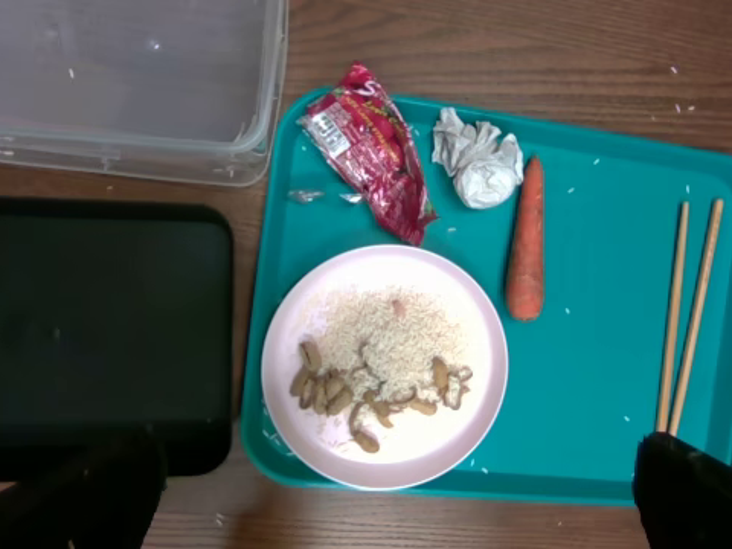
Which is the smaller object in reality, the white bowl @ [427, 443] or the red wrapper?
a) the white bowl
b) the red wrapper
b) the red wrapper
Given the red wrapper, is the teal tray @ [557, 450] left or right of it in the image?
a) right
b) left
a) right
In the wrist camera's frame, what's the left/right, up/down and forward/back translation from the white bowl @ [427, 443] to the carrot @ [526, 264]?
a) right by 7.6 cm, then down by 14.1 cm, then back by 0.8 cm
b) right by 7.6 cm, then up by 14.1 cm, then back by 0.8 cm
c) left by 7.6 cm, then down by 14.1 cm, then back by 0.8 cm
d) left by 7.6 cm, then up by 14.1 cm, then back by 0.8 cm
b) right by 7.6 cm, then up by 14.1 cm, then back by 0.8 cm
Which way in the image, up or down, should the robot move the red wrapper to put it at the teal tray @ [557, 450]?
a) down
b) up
a) down
